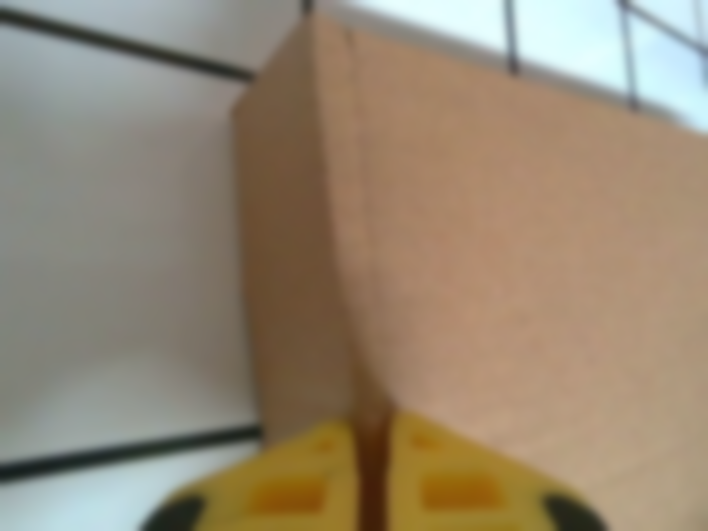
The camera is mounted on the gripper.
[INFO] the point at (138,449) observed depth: 11 cm
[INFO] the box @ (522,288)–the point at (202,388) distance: 8 cm
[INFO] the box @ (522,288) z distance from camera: 12 cm
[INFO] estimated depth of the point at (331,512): 6 cm
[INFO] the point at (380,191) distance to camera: 10 cm
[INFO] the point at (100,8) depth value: 12 cm
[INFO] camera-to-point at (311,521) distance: 6 cm
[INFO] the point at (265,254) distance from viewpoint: 12 cm
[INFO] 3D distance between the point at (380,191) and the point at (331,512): 6 cm
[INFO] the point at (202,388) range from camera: 12 cm
